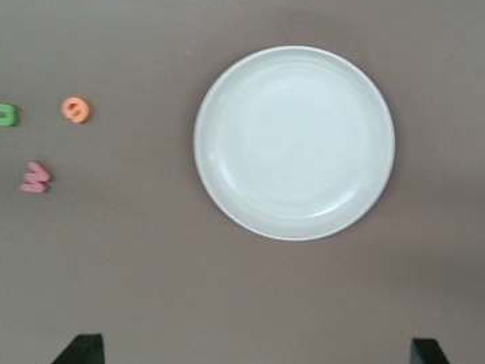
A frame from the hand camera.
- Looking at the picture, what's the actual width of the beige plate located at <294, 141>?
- It's about 20.1 cm across.
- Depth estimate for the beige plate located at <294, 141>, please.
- Estimated at 53.9 cm.
